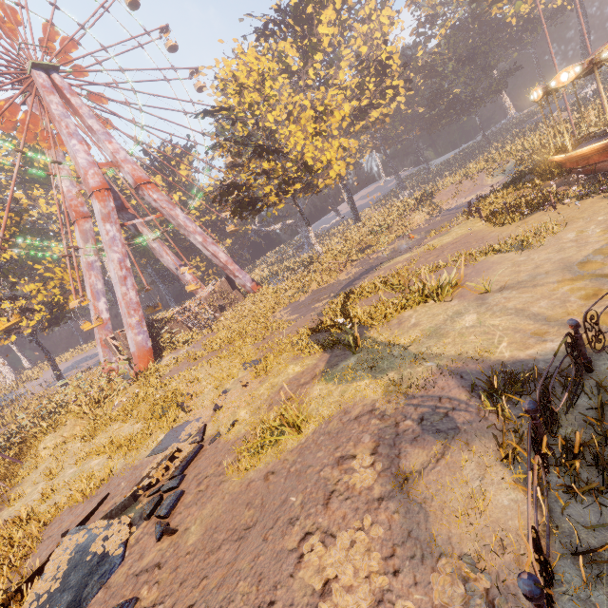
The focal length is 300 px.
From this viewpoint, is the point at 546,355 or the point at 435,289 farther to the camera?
the point at 435,289

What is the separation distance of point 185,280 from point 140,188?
1196cm

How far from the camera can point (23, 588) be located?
655 centimetres

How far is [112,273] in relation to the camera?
25.5 m

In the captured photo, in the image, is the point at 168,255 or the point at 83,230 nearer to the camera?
the point at 83,230

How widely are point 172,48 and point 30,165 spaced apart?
106ft

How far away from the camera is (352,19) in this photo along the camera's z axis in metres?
53.2

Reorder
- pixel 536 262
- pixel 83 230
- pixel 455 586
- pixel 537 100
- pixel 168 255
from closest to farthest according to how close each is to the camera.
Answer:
pixel 455 586
pixel 536 262
pixel 537 100
pixel 83 230
pixel 168 255

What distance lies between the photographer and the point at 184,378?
15047 millimetres

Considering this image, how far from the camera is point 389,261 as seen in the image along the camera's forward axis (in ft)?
68.0

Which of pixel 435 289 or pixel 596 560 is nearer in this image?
pixel 596 560

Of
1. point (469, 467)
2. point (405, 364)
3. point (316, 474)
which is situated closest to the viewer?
point (469, 467)

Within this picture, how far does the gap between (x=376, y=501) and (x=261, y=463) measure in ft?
11.2

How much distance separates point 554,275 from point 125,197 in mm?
61185

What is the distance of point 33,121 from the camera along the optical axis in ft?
85.9

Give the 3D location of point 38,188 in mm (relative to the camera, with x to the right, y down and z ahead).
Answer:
(-43836, -19056, 50188)

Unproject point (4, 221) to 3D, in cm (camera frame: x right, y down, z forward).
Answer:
(-2268, -622, 2300)

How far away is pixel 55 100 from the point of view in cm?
2627

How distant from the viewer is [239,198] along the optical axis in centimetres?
2867

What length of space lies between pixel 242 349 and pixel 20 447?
16.3 metres

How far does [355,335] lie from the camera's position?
10.2 m

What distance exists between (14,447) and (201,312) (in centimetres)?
1619

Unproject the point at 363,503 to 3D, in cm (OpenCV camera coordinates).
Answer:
(86, 290, 441)
